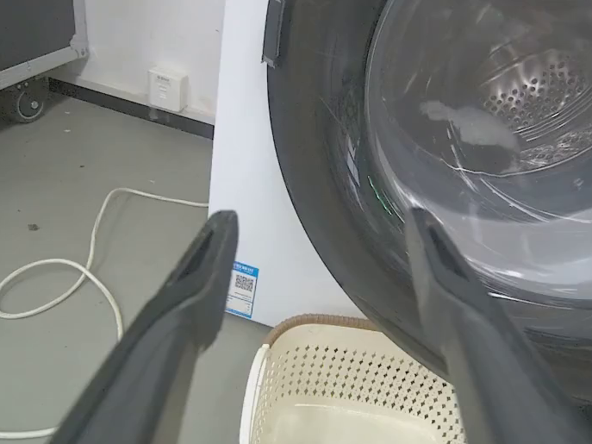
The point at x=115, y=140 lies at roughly 1082 millimeters from the camera.
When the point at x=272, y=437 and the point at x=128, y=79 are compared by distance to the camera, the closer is the point at x=272, y=437.
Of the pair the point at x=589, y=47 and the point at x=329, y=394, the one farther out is the point at x=329, y=394.
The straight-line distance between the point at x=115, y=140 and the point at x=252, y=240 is 686 millimeters.
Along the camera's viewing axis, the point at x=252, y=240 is 572 millimeters out.
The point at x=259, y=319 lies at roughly 660 millimeters from the camera.
